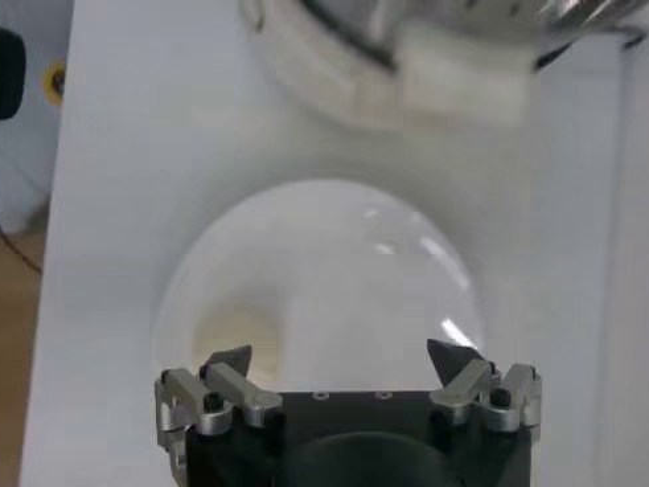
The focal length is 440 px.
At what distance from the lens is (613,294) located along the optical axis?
1.644 ft

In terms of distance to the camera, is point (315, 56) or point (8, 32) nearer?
point (315, 56)

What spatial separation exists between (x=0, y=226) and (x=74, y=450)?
673 mm

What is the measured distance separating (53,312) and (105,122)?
171mm

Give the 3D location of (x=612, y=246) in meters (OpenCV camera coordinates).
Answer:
(0.334, 0.004, 0.503)

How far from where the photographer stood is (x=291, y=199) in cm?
39.7

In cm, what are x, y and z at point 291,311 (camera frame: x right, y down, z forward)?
(-3.1, 6.4, 41.1)

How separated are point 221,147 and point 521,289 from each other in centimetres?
34.9

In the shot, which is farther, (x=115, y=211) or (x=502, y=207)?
(x=502, y=207)

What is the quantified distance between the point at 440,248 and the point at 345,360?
0.471ft

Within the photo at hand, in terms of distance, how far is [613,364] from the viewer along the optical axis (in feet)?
1.642

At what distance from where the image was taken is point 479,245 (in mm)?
466

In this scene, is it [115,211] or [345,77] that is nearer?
[345,77]

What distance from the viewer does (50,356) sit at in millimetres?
368

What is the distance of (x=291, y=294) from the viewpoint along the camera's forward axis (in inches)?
16.18

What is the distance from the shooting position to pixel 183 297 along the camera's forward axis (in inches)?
14.80

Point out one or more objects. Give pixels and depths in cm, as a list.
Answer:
- plate [332,266]: 41.9 cm

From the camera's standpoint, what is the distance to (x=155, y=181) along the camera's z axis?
392 millimetres
